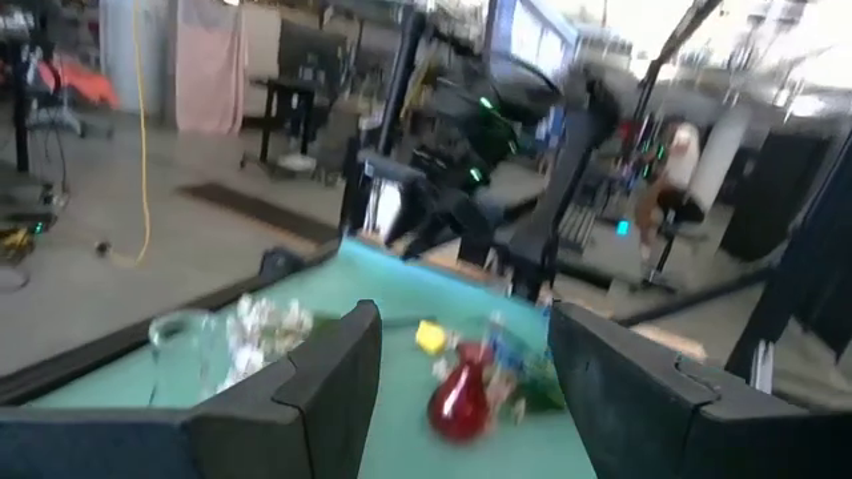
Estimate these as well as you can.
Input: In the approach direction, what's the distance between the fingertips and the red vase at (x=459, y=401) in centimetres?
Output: 27.6 cm
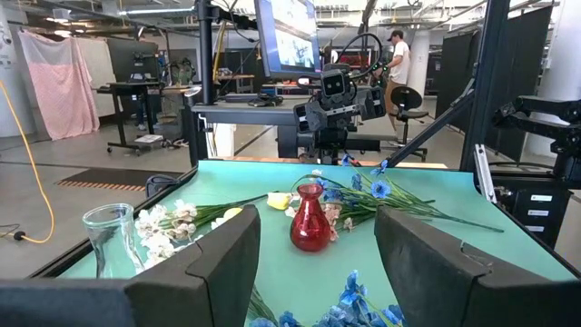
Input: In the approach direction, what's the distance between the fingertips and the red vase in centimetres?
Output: 30.7 cm
